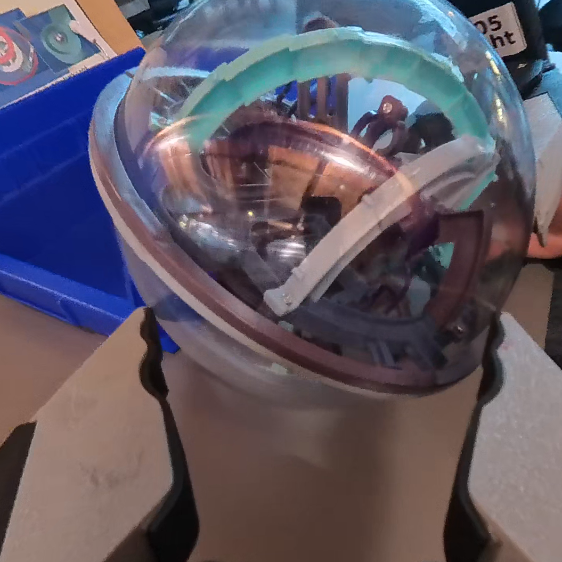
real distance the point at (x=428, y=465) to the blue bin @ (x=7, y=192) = 0.378 meters
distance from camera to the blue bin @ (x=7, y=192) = 0.382 meters
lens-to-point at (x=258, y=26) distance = 0.129 meters
